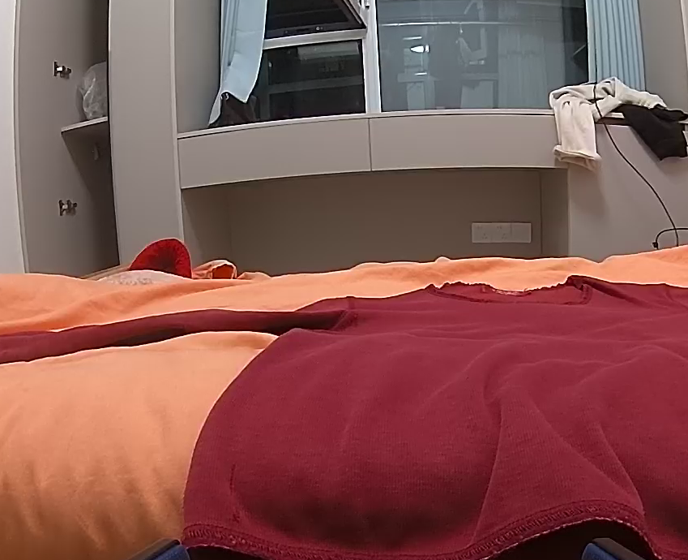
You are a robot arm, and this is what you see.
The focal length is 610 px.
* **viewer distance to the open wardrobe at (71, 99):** 236.7cm
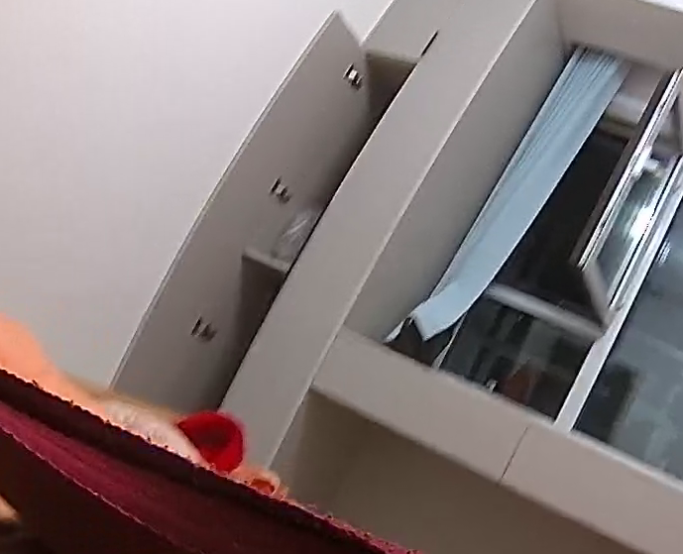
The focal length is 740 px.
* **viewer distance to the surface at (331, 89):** 286.4cm
